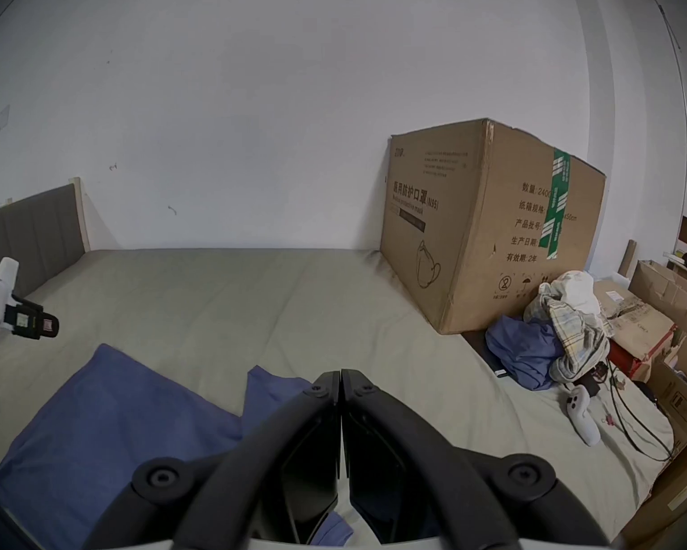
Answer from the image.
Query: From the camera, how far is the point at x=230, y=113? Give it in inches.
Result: Maybe 31.4 inches.
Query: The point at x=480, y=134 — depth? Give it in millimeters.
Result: About 403 millimeters.
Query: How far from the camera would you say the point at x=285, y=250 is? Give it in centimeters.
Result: 102.5 centimeters, roughly.
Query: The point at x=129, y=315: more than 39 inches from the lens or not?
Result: No.
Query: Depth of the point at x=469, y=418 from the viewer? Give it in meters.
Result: Maybe 0.356 meters.
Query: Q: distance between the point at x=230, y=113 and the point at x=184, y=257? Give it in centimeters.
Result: Approximately 59.6 centimeters.
